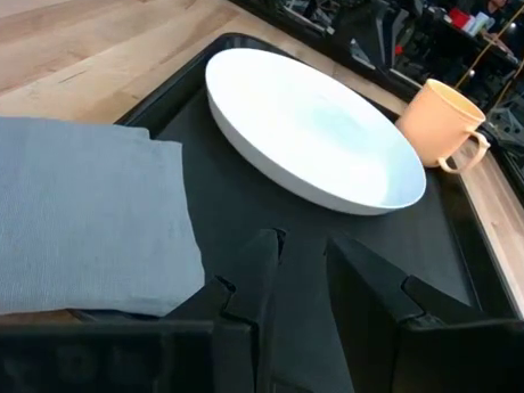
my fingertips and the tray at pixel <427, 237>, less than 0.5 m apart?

yep

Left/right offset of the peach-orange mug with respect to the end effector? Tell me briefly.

It comes to 0.188 m to the right.

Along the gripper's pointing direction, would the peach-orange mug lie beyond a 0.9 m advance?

nope

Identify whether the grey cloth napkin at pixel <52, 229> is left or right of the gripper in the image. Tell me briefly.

left

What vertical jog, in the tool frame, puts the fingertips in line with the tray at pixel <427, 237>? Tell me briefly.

It's 0.119 m down.

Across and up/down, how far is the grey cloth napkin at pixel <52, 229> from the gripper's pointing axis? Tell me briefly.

Go 0.121 m to the left and 0.027 m down.

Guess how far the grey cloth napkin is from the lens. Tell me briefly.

0.183 m from the camera.

